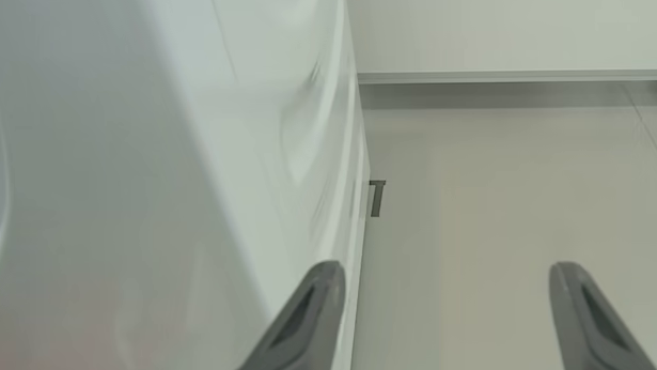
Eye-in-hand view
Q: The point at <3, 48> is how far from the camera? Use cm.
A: 20.3 cm
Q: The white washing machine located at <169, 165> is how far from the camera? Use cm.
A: 22.9 cm
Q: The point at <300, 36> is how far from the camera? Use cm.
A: 38.2 cm
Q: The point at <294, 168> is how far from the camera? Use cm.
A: 34.7 cm
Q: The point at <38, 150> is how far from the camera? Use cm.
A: 23.0 cm
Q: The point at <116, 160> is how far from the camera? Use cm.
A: 23.0 cm
